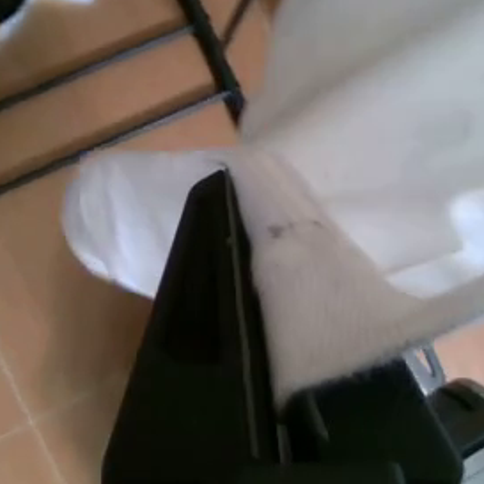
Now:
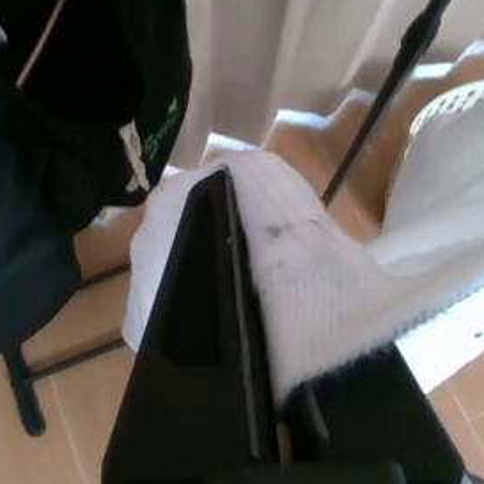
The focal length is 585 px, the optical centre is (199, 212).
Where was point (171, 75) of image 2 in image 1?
out of view
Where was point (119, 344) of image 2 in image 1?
[8, 188]
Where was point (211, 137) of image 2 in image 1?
out of view
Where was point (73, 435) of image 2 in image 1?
out of view
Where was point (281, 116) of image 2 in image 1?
out of view
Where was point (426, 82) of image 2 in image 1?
out of view
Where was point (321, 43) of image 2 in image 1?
out of view
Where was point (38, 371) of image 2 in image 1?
out of view
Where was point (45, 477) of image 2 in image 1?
out of view
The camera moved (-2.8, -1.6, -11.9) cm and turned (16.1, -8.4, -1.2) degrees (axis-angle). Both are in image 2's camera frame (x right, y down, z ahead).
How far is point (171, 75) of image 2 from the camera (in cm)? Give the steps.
In image 1: out of view, so can't triangulate
Estimated depth ≈ 75.1 cm
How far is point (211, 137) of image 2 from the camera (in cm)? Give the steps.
In image 1: out of view, so can't triangulate
Estimated depth ≈ 143.7 cm
